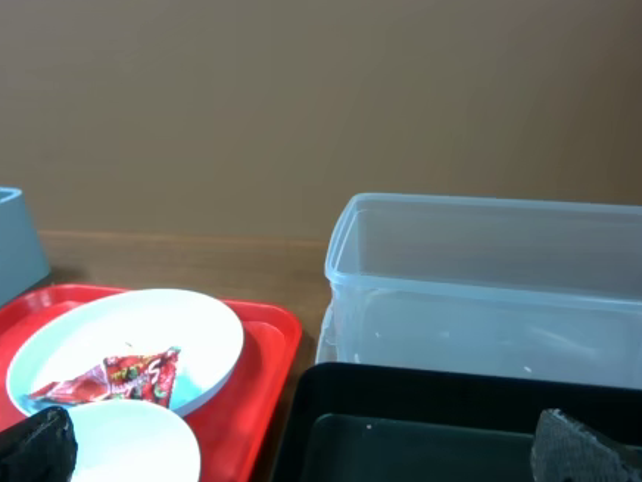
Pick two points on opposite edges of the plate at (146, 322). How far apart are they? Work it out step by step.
True span ≈ 18.2 cm
Opposite edges: (16, 352), (239, 352)
Apparent span = 239 − 16 = 223 px
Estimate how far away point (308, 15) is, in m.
0.524
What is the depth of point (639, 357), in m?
0.326
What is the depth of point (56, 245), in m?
0.640
